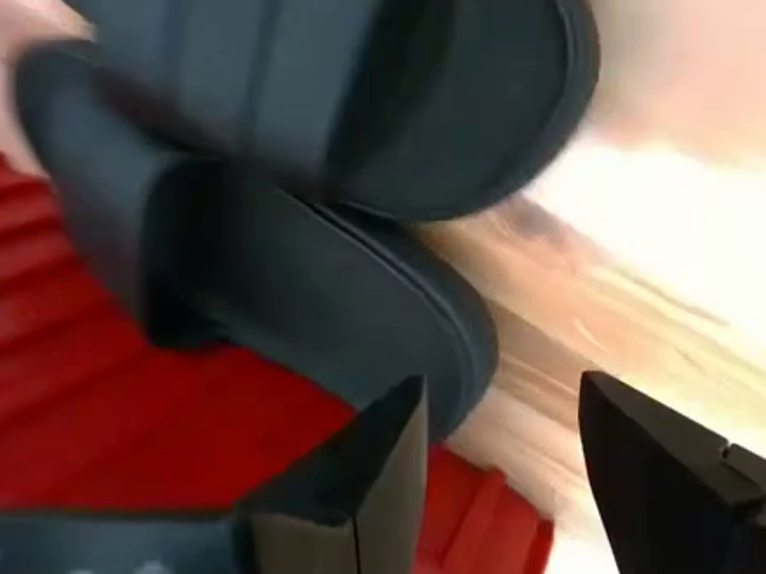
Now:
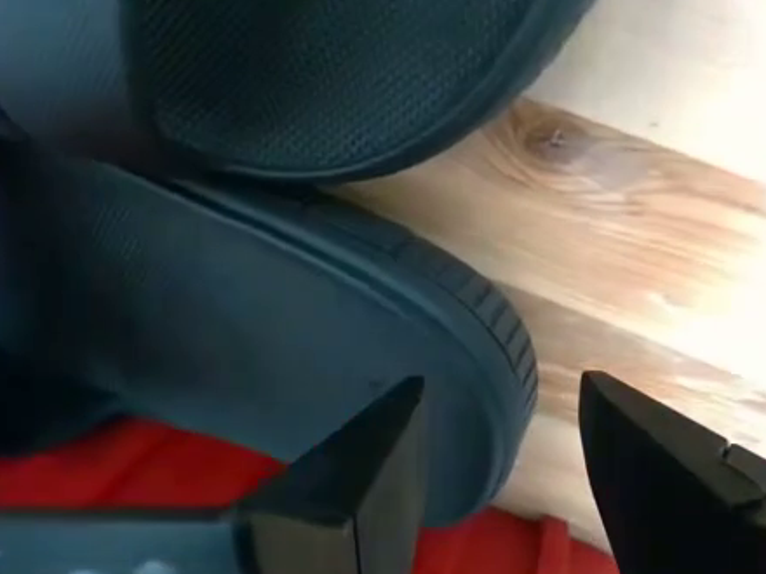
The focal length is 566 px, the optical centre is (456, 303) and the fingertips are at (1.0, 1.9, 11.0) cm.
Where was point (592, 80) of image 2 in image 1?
[557, 189]
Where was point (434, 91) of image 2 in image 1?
[477, 176]
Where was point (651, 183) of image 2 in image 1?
[583, 255]
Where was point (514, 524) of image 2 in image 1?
[462, 469]
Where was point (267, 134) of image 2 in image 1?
[377, 187]
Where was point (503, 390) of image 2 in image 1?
[475, 365]
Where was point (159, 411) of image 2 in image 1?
[254, 343]
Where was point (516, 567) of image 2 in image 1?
[453, 505]
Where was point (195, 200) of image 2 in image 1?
[319, 215]
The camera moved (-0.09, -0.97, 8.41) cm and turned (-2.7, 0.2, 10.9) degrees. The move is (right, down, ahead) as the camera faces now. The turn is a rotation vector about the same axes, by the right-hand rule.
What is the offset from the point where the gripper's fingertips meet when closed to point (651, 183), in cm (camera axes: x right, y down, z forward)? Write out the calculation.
Match in image 1: (583, 255)
Lens distortion: small
Without the rotation = (583, 255) rotated by (2.7, -0.2, -10.9) degrees = (568, 205)
Shift in x = 568 - 651 = -83 px
Pixels from centre = 568 - 456 = 112 px
Depth = (focal length * move right - pixels from centre * move ahead) / shift = (566 * (-0.09) - 112 * 8.41) / (-83) = (-50.94 - 941.92) / (-83) = -992.86 / (-83) = 12.0 cm
Right of the camera = (x - centre x) * depth / focal length = (651 - 456) * 12.0 / 566 = 4.1 cm
Down from the camera = (y - centre y) * depth / focal length = (183 - 303) * 12.0 / 566 = -2.5 cm
Offset = (right, down, depth) - fingertips = (4.1, -2.5, 12.0) - (1.0, 1.9, 11.0) = (3.1, -4.4, 1.0) cm
Is that point where the fingertips would close? no
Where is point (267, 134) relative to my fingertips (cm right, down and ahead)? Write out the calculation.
Match in image 1: (377, 187)
Lens distortion: small
Without the rotation = (377, 187) rotated by (2.7, -0.2, -10.9) degrees = (351, 177)
Shift in x = 351 - 267 = 84 px
Pixels from centre = 351 - 456 = -105 px
Depth = (focal length * move right - pixels from centre * move ahead) / shift = (566 * (-0.09) - (-105) * 8.41) / 84 = (-50.94 - (-883.05)) / 84 = 832.11 / 84 = 9.9 cm
Right of the camera = (x - centre x) * depth / focal length = (267 - 456) * 9.9 / 566 = -3.3 cm
Down from the camera = (y - centre y) * depth / focal length = (134 - 303) * 9.9 / 566 = -3.0 cm
Offset = (right, down, depth) - fingertips = (-3.3, -3.0, 9.9) - (1.0, 1.9, 11.0) = (-4.3, -4.9, -1.1) cm
Is that point where the fingertips would close? no
